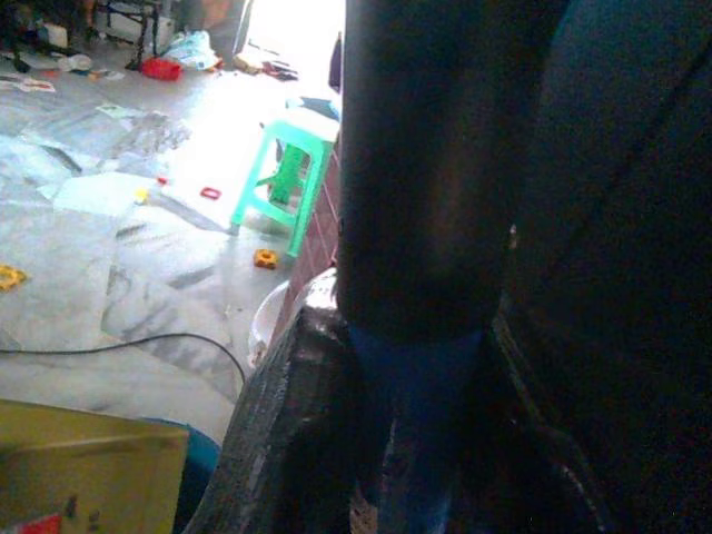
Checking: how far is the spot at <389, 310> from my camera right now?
0.06 m.
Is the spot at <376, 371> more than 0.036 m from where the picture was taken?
Yes.
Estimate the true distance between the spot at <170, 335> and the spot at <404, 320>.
1.14 m.
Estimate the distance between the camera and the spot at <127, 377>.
0.97 m.
